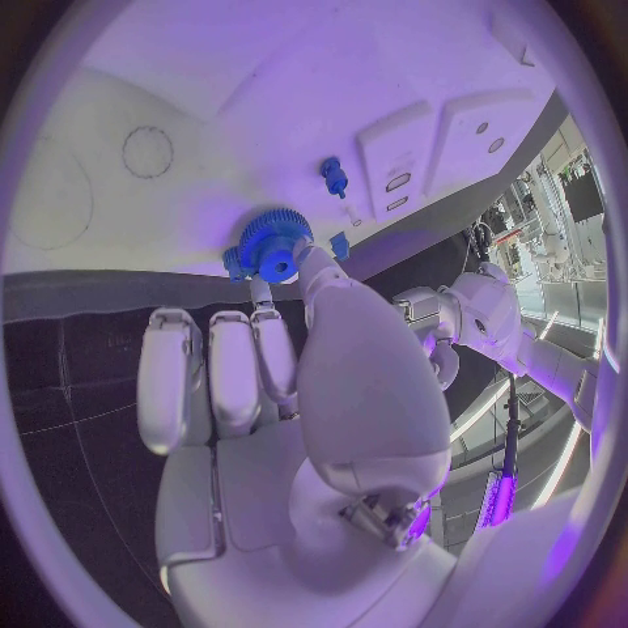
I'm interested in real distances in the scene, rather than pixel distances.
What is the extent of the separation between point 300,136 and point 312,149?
1.3cm

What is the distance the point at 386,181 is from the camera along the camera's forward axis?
5.01 inches

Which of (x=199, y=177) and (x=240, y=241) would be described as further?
(x=240, y=241)

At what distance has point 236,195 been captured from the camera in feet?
0.32

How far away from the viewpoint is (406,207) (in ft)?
0.60

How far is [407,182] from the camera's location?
0.14 meters

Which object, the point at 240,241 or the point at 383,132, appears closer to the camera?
the point at 383,132

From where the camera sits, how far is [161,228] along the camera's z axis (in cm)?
8.7

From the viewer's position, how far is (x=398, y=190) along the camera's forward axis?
0.475 ft

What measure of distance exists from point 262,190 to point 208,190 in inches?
1.39

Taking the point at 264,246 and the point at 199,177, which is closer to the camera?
the point at 199,177

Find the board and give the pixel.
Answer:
(262, 79)

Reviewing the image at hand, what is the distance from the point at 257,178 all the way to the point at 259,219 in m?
0.03

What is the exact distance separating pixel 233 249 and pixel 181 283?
3.06 inches

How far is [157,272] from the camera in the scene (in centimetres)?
12.5

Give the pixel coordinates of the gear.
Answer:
[272, 244]

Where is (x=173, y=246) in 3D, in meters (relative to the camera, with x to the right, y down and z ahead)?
(-0.101, -0.040, 0.107)

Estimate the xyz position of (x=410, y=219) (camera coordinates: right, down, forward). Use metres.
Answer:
(0.157, -0.116, 0.229)

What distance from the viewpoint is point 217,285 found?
0.21 metres
